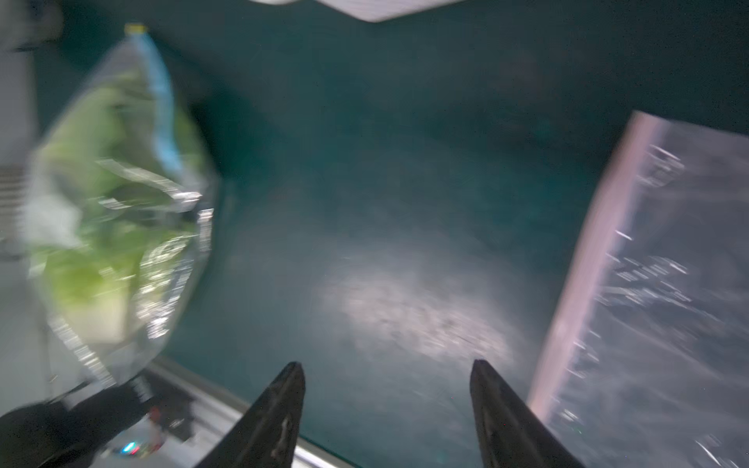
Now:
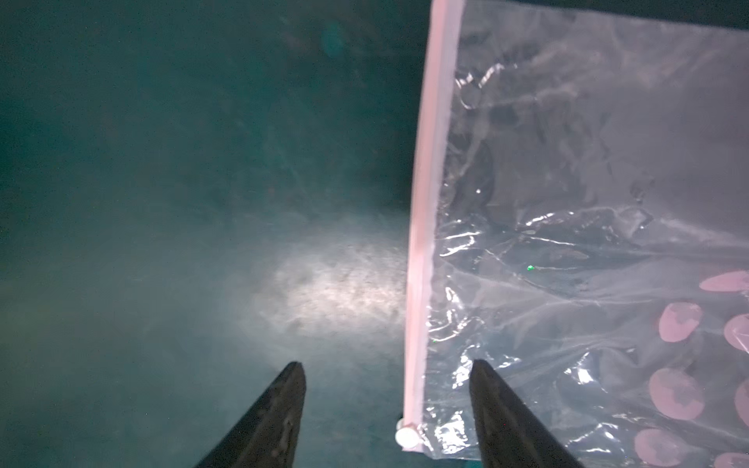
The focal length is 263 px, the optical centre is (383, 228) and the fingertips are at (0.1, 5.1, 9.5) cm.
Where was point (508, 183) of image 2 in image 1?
[681, 257]
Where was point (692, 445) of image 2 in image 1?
out of view
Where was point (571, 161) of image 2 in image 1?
out of view
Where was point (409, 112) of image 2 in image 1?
[590, 185]
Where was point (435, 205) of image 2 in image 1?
[602, 260]
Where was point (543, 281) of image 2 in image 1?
[692, 347]
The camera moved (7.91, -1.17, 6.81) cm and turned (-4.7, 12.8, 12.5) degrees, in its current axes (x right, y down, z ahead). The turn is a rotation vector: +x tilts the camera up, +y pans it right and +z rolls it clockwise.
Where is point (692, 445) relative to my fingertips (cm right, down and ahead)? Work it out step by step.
In image 1: out of view, so can't triangulate
Estimated depth ≈ 17.3 cm
Right of the camera ≈ 20.3 cm
Down from the camera ≈ 13.4 cm
From the fingertips = (right, down, depth) - fingertips = (20.3, 13.4, 17.3) - (0.1, 5.1, 9.5) = (20.2, 8.3, 7.8) cm
Is that point where the fingertips would close? no
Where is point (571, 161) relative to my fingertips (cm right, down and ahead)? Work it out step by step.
In image 1: out of view, so can't triangulate
Estimated depth ≈ 13.1 cm
Right of the camera ≈ 9.3 cm
Down from the camera ≈ -3.1 cm
From the fingertips = (right, down, depth) - fingertips = (9.3, -3.1, 13.1) - (0.1, 5.1, 9.5) = (9.2, -8.2, 3.6) cm
Is that point where the fingertips would close? no
